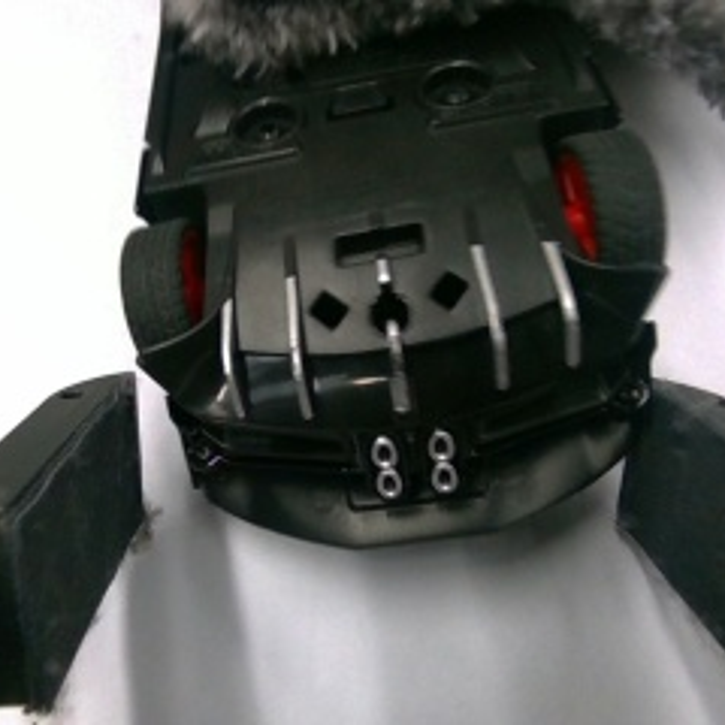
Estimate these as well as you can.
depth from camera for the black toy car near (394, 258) It's about 0.074 m away.
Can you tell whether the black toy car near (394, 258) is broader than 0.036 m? Yep.
